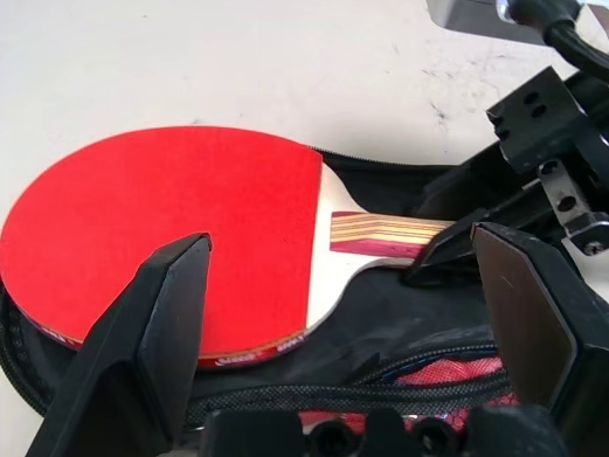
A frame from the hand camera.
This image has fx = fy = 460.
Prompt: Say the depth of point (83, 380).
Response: Depth: 74 mm.

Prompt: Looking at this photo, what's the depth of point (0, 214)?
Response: Its depth is about 250 mm.

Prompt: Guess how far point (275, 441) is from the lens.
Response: Maybe 61 mm.

